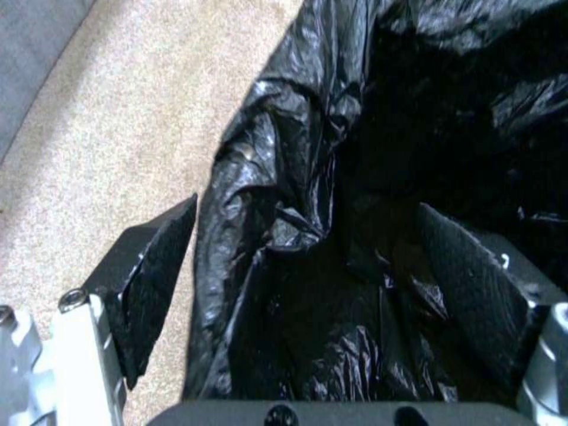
Operator: camera distance: the spot at pixel 43,79 less than the spot at pixel 180,331? Return JSON.
Robot: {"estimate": false}
Operator: What distance is the spot at pixel 97,187 from the camera at? Answer in centimeters. Roughly is fine. Return JSON.
Robot: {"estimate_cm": 38}
Operator: Compute the depth of the spot at pixel 136,174 in camera coordinates. Answer in centimeters. Roughly is fine. Return JSON.
Robot: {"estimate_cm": 39}
Operator: What is the depth value of the spot at pixel 42,90? Answer in centimeters. Roughly is fine. Return JSON.
Robot: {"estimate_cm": 41}
